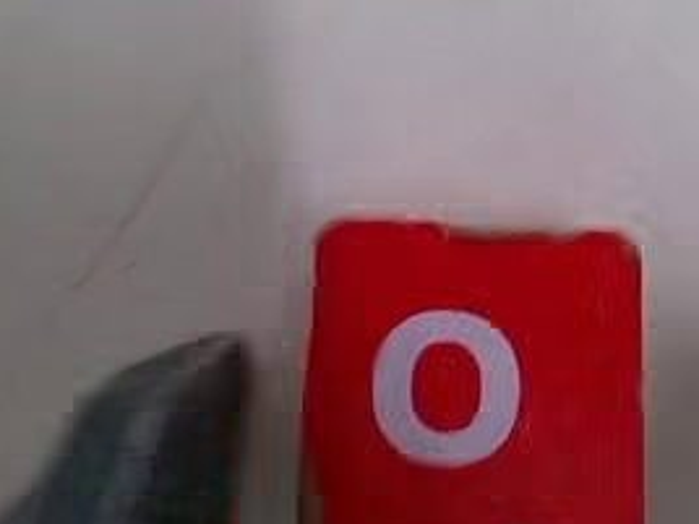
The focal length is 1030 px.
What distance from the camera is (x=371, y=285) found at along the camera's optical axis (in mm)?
96

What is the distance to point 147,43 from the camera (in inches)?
4.46

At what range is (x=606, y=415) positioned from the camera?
93 millimetres

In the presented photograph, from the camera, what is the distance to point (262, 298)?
4.18 inches

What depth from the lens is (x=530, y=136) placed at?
111mm

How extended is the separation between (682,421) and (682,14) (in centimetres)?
4.5

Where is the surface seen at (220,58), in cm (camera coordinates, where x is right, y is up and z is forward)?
(-1.4, 2.2, 11.3)

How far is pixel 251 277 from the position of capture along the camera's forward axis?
107 millimetres

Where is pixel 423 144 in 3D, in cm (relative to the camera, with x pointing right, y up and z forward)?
(0.8, 1.3, 11.1)

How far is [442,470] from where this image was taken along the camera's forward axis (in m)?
0.09

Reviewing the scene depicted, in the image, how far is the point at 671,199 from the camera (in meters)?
0.11

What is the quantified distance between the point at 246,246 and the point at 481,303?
26 millimetres

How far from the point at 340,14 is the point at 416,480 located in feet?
0.17

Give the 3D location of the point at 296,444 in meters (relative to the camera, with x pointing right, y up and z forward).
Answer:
(-0.005, -0.018, 0.102)

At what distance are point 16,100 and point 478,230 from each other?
5.1 centimetres

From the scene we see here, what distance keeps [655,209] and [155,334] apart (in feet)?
0.18

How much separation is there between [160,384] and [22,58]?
1.77 inches

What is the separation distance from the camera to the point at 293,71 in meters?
0.11
